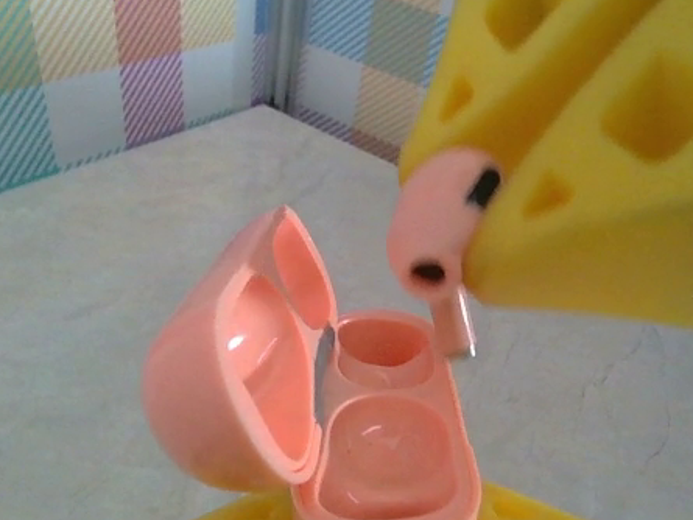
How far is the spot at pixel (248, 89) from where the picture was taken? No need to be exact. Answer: About 85 centimeters.
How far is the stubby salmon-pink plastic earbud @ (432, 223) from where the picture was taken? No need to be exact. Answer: About 8 centimeters.
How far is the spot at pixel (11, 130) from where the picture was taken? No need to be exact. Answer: About 59 centimeters.
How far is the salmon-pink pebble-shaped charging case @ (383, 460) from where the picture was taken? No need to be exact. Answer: About 7 centimeters.
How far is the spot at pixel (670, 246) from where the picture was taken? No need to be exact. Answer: About 6 centimeters.
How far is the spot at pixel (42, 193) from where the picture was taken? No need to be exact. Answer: About 59 centimeters.
